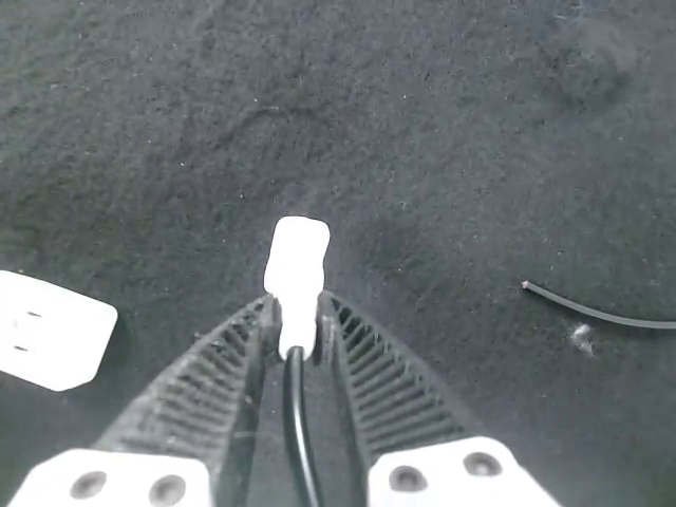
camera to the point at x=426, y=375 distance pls 9.7 centimeters.
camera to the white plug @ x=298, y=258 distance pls 13.8 centimeters.
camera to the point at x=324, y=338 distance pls 12.2 centimeters.
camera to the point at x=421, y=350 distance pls 18.0 centimeters.
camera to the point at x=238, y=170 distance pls 18.4 centimeters.
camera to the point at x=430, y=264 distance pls 18.2 centimeters.
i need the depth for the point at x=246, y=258 18.1 centimeters.
